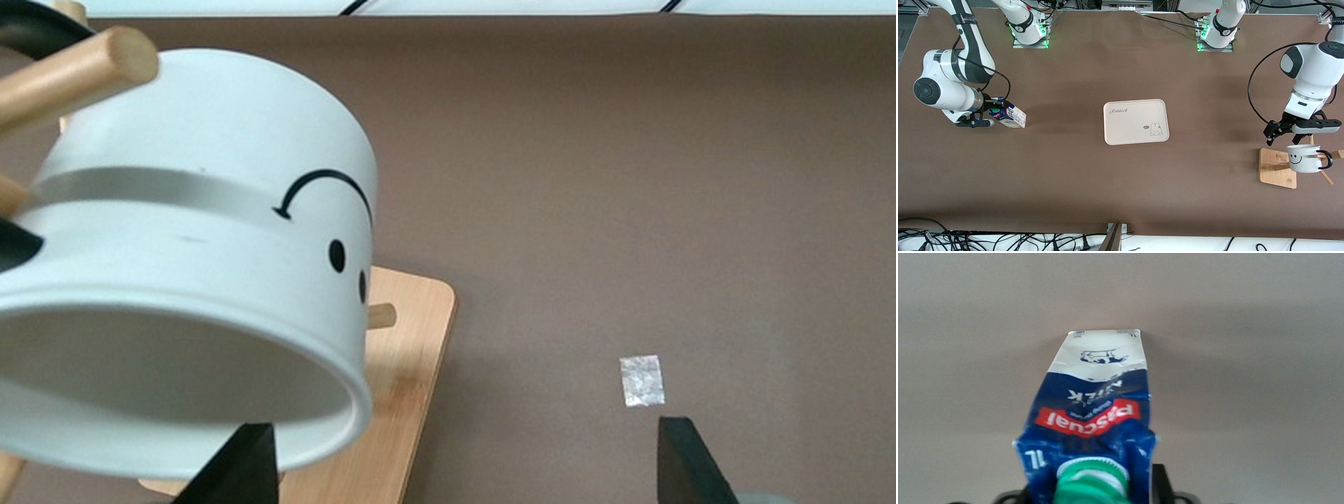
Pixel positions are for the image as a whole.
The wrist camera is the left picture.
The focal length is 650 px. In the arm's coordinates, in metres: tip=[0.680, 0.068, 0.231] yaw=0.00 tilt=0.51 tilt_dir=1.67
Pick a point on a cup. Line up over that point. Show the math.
Cup: at (190, 267)
Spot straight below the gripper: (522, 455)
Gap right in the picture ~ -0.050 m
Gap up in the picture ~ 0.028 m
Picture right, in the arm's axes = (cos(yaw), sin(yaw)) = (cos(0.00), sin(0.00)) = (1.000, 0.000)
Picture up, in the arm's axes = (-sin(yaw), cos(yaw)) = (0.000, 1.000)
Move = gap right * picture right + gap up * picture up = -0.050 * (1.000, 0.000) + 0.028 * (0.000, 1.000) = (-0.050, 0.028) m
Goal = tip + move = (0.680, 0.068) + (-0.050, 0.028) = (0.630, 0.096) m
Length of the move = sqrt((-0.050)**2 + 0.028**2) = 0.057 m
Lined up before the move (within 0.02 m)? 0.057 >= 0.02, so no
